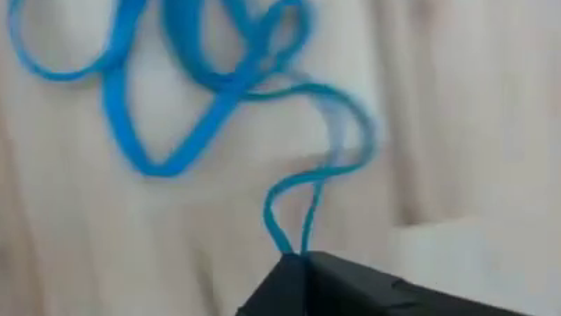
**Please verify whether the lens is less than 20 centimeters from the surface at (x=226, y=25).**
Yes

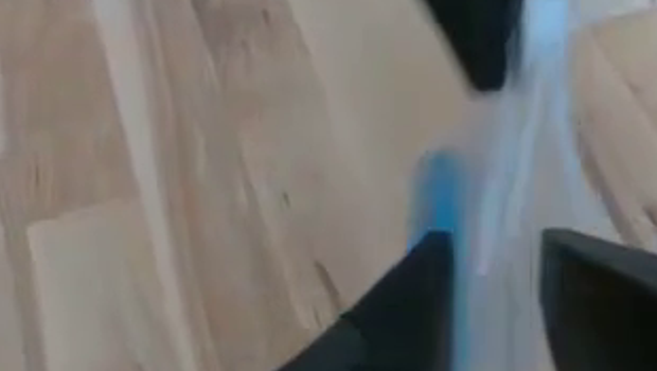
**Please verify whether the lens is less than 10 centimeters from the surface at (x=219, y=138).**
No

